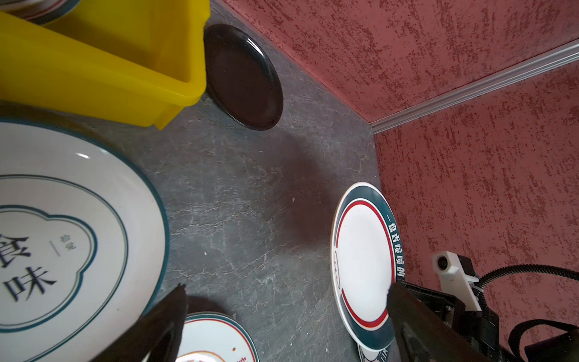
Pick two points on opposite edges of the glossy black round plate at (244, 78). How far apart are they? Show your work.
Physical size ≈ 14.6 cm
Opposite edges: (241, 30), (246, 126)
Size in pixels = √((246 − 241)² + (126 − 30)²) = 96 px
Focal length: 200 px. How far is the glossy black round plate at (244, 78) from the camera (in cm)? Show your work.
Distance from the camera = focal length × physical size / size in pixels = 200 × 14.6 / 96 = 30.4 cm
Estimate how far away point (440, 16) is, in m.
0.395
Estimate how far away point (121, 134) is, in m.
0.197
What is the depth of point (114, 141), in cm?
19.3
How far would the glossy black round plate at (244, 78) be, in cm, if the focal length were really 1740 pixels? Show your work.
Distance from the camera = focal length × physical size / size in pixels = 1740 × 14.6 / 96 = 264.6 cm
